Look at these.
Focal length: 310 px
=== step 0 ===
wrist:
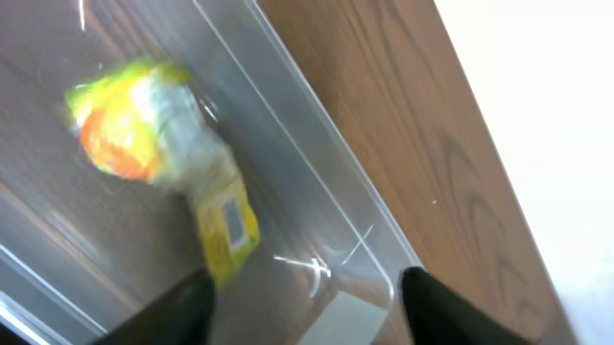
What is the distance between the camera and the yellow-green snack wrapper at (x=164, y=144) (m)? Around 0.178 meters.
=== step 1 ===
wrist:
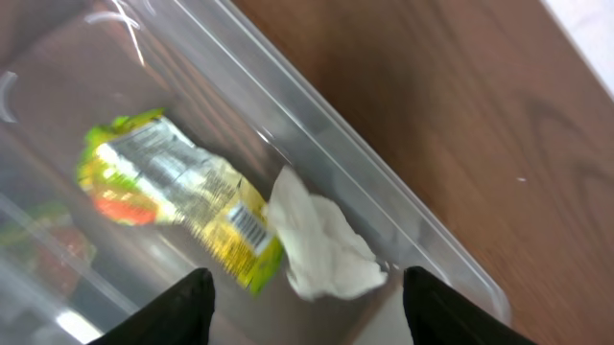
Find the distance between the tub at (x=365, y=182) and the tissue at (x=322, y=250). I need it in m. 0.064 meters or so.
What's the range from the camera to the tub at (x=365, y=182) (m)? It's about 0.174 meters away.
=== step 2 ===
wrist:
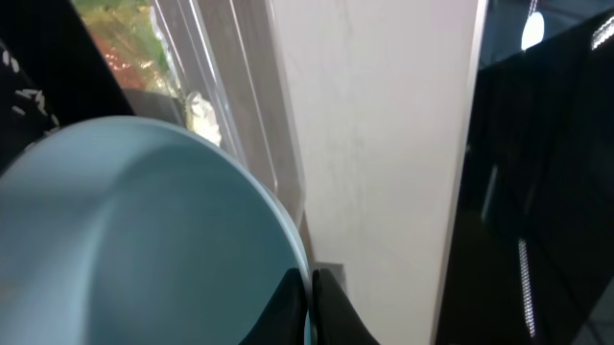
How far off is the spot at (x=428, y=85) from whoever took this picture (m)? I'd say 0.588 meters.
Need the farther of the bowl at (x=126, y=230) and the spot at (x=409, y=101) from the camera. Probably the spot at (x=409, y=101).
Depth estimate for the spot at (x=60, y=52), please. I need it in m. 0.174 meters, roughly.
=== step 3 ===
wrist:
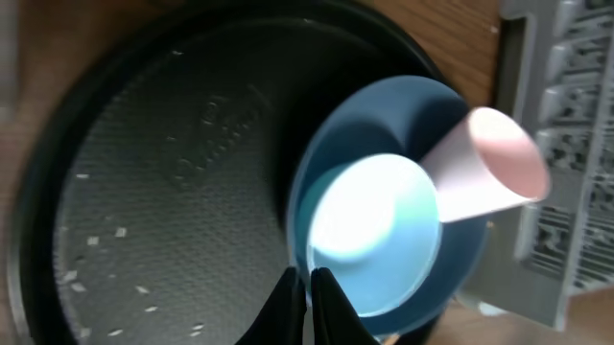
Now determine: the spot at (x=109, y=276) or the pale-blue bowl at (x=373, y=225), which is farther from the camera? That's the pale-blue bowl at (x=373, y=225).
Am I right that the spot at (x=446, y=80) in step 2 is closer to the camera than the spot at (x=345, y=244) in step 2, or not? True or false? True.
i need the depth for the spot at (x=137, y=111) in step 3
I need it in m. I'd estimate 0.187 meters.
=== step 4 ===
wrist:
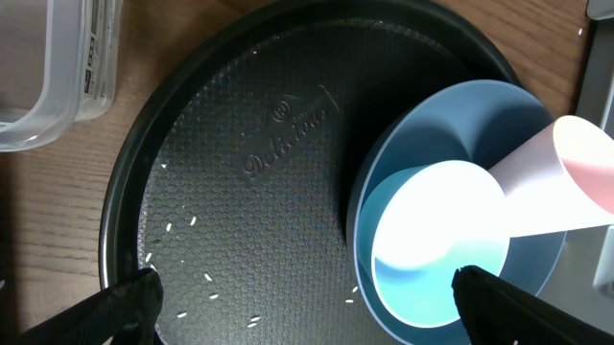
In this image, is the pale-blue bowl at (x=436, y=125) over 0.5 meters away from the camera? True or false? False.
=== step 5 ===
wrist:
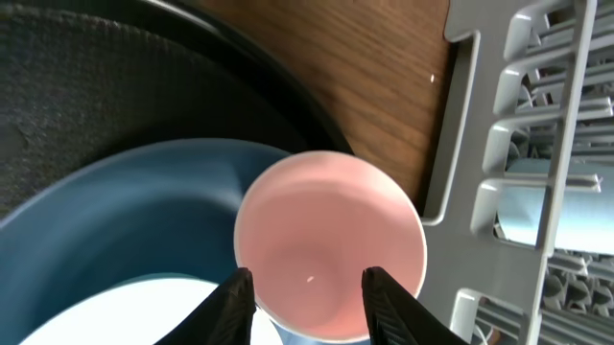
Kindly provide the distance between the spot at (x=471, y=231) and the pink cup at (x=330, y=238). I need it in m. Roughly 0.106 meters in a straight line.
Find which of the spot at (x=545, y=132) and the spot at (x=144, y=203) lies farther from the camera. The spot at (x=545, y=132).
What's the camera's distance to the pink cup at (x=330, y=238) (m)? Its depth is about 0.150 meters.
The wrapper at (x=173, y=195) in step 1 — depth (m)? Roughly 0.176 meters from the viewpoint.
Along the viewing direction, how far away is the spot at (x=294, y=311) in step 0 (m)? Roughly 0.249 meters.
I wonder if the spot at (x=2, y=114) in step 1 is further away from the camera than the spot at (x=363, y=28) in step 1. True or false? False.
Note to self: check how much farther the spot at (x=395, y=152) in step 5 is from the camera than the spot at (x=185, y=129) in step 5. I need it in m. Close to 0.068 meters.
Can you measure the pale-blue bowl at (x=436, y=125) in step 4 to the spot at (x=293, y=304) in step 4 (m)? That's roughly 0.180 meters.
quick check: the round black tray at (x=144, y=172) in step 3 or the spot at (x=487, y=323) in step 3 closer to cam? The round black tray at (x=144, y=172) in step 3 is in front.
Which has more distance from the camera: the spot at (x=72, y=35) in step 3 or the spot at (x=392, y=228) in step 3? The spot at (x=392, y=228) in step 3, it's more distant.
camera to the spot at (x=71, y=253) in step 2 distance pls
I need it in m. Somewhere near 0.124 meters.
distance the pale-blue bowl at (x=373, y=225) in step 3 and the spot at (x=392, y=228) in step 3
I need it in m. About 0.018 meters.
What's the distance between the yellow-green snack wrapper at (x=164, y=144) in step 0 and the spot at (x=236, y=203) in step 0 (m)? roughly 0.055 meters
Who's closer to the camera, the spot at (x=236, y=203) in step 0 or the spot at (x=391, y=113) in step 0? Closer: the spot at (x=236, y=203) in step 0
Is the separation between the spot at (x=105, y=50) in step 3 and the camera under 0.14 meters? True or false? False.
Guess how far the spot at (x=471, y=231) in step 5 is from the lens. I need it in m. Approximately 0.199 meters.
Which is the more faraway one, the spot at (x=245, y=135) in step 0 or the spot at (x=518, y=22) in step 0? I think the spot at (x=518, y=22) in step 0.
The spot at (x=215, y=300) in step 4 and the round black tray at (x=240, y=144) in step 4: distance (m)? About 0.110 meters apart.
